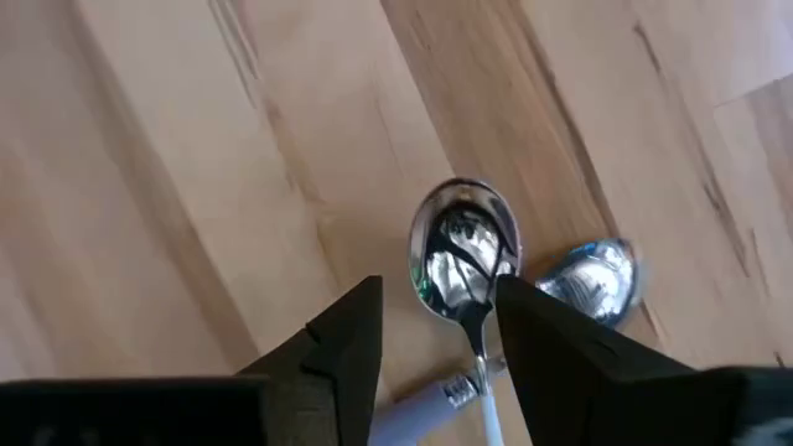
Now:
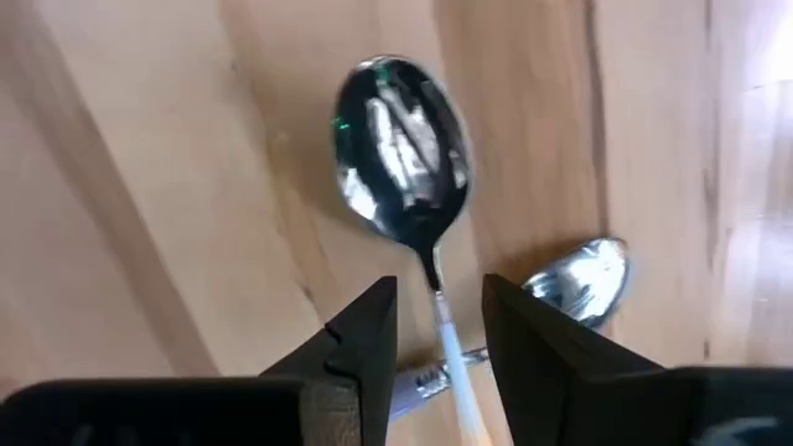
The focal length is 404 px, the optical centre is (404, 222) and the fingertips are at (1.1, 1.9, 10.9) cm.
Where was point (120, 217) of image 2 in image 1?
[216, 299]
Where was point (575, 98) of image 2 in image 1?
[561, 150]
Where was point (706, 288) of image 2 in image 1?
[746, 290]
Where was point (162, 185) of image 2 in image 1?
[247, 271]
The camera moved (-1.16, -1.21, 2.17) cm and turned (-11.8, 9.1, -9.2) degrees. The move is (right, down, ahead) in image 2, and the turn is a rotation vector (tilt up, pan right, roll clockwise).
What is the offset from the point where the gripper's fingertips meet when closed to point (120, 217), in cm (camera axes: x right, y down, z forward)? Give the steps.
In image 1: (216, 299)
Lens distortion: small
With the camera's turn undone = (216, 299) rotated by (11.8, -9.1, 9.2) degrees = (129, 179)
Parallax in y = 179 - 217 = -38 px
Pixels from centre = 179 - 222 = -43 px
Depth = (focal length * move down - pixels from centre * move ahead) / parallax = (404 * (-1.21) - (-43) * 2.17) / (-38) = (-488.84 - (-93.31)) / (-38) = -395.53 / (-38) = 10.4 cm
Right of the camera = (x - centre x) * depth / focal length = (120 - 404) * 10.4 / 404 = -7.3 cm
Down from the camera = (y - centre y) * depth / focal length = (217 - 222) * 10.4 / 404 = -0.1 cm
From the fingertips = (right, down, depth) - fingertips = (-7.3, -0.1, 10.4) - (1.1, 1.9, 10.9) = (-8.4, -2.0, -0.5) cm
If I closed now, would that point be between the fingertips? no
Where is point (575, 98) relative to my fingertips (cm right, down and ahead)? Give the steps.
In image 1: (561, 150)
Lens distortion: small
With the camera's turn undone = (561, 150) rotated by (11.8, -9.1, 9.2) degrees = (513, 88)
Parallax in x = 513 - 575 = -62 px
Pixels from centre = 513 - 404 = 109 px
Depth = (focal length * move right - pixels from centre * move ahead) / parallax = (404 * (-1.16) - 109 * 2.17) / (-62) = (-468.64 - 236.53) / (-62) = -705.17 / (-62) = 11.4 cm
Right of the camera = (x - centre x) * depth / focal length = (575 - 404) * 11.4 / 404 = 4.8 cm
Down from the camera = (y - centre y) * depth / focal length = (98 - 222) * 11.4 / 404 = -3.5 cm
From the fingertips = (right, down, depth) - fingertips = (4.8, -3.5, 11.4) - (1.1, 1.9, 10.9) = (3.7, -5.4, 0.5) cm
If I closed now, would that point be between the fingertips? no
